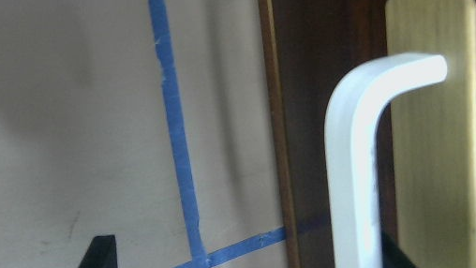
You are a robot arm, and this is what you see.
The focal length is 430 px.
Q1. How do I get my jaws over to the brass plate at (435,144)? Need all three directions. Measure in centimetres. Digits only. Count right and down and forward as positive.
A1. 6.5, -4.1, -1.2

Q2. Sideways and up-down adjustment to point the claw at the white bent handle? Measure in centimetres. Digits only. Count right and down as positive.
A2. 3.5, -3.1

